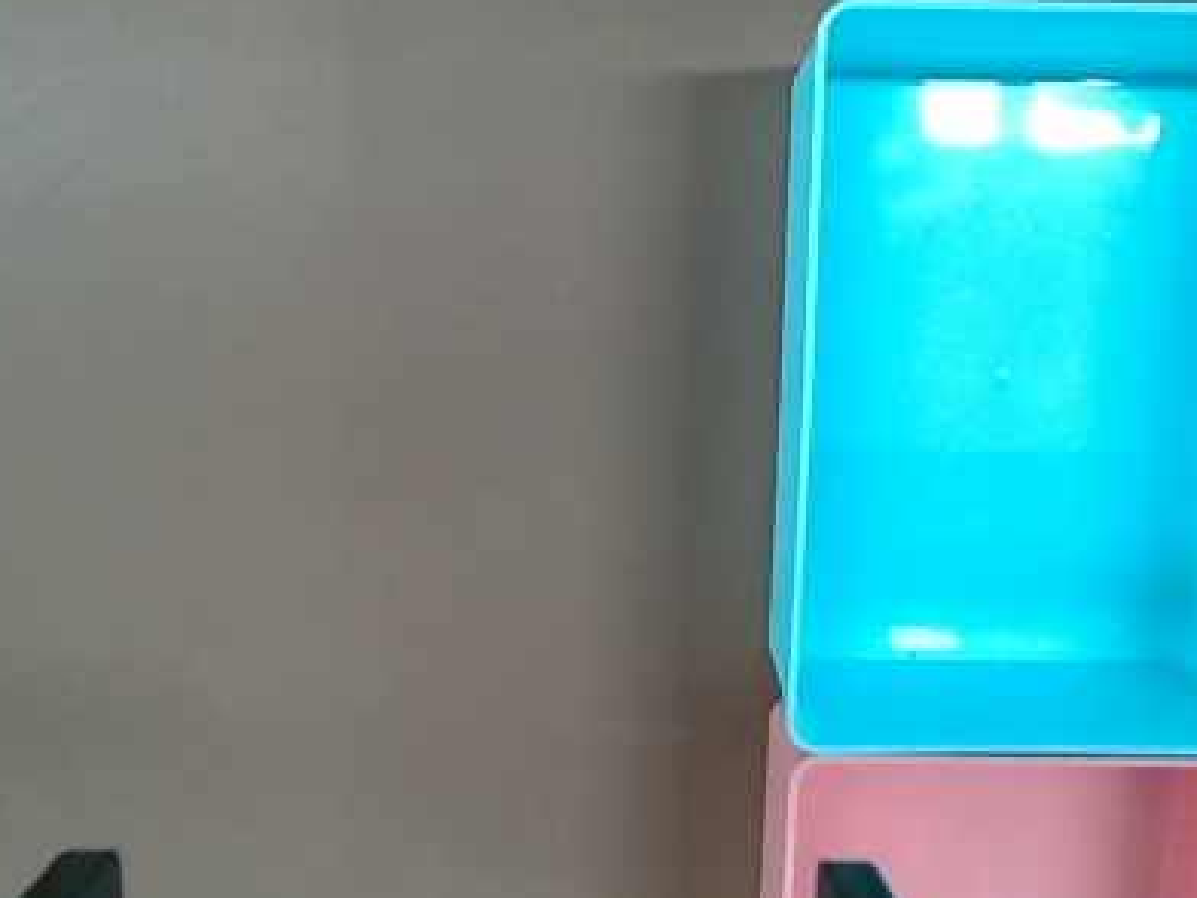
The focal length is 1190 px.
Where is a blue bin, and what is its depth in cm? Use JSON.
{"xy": [1088, 224], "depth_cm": 58.7}
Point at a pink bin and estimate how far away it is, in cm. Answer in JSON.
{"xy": [1122, 896], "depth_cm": 63.8}
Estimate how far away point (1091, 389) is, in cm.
59.9
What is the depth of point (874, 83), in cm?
57.7
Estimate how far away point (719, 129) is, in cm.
58.0
